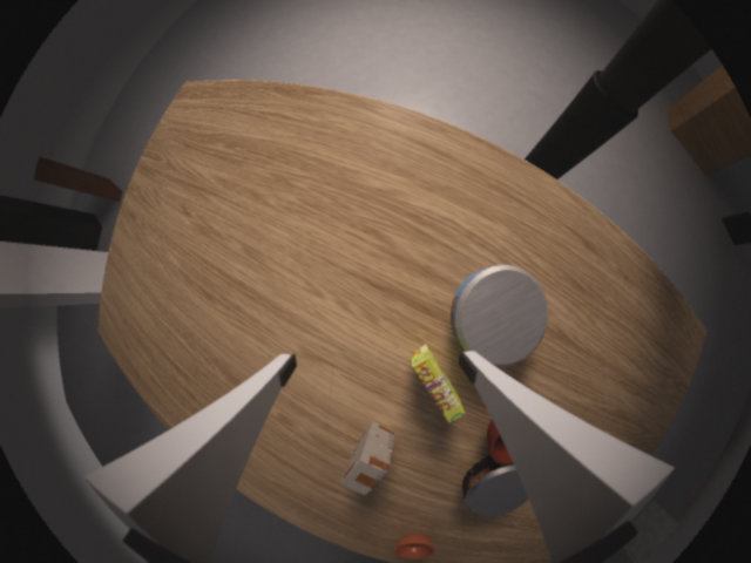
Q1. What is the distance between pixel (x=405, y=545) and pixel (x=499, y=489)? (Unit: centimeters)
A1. 19

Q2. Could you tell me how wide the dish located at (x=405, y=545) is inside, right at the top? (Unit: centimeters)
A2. 5

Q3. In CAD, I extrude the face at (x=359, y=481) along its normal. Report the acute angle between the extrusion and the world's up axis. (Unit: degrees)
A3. 0

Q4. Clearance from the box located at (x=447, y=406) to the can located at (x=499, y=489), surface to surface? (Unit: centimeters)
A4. 9

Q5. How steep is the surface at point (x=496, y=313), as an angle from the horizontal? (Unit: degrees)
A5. 0

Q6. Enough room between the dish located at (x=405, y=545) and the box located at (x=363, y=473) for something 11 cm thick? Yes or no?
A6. Yes

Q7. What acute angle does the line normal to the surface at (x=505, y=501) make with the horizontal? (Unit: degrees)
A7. 90

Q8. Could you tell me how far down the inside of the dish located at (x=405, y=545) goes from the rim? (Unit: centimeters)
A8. 2

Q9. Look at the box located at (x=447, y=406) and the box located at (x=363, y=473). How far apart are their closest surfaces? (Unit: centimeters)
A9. 6

